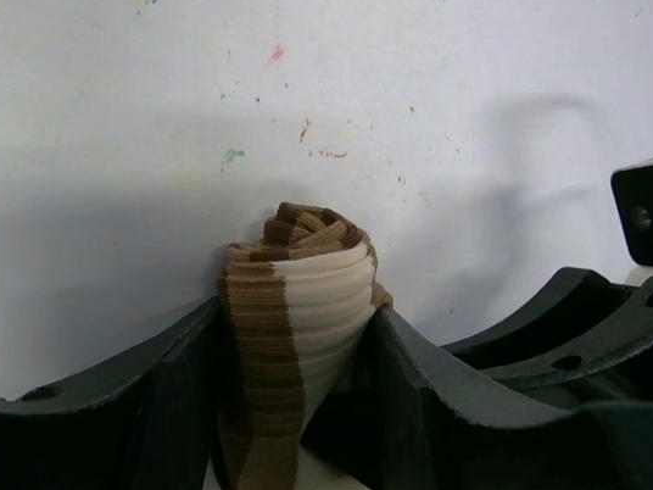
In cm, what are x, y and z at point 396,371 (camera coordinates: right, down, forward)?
(1.4, 2.6, 9.7)

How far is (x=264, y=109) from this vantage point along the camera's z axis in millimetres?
158

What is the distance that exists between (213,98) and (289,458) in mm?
109

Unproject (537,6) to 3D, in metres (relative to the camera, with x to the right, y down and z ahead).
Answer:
(0.124, -0.140, 0.282)

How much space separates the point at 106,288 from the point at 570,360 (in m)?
0.134

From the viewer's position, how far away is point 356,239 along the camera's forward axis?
139 millimetres

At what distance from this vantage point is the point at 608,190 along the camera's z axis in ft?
1.252

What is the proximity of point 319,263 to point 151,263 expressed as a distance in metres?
0.049

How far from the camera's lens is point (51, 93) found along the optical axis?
0.116 m

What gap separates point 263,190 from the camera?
16.0cm

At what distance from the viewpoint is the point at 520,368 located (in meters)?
0.143

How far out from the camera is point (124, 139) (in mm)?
128

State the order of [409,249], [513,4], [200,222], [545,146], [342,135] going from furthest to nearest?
[545,146] > [513,4] > [409,249] > [342,135] > [200,222]

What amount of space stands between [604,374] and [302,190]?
11.0 centimetres

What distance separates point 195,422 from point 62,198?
65 millimetres

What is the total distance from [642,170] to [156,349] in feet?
0.589

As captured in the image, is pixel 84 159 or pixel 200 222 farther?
pixel 200 222

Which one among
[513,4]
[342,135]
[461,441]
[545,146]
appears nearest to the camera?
[461,441]

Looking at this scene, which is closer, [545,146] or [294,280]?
[294,280]

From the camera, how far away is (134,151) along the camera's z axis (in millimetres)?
131

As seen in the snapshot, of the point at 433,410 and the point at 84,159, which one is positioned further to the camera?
the point at 84,159

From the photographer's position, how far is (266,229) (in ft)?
0.494

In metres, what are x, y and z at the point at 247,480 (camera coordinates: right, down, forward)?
(-0.023, 0.068, 0.135)
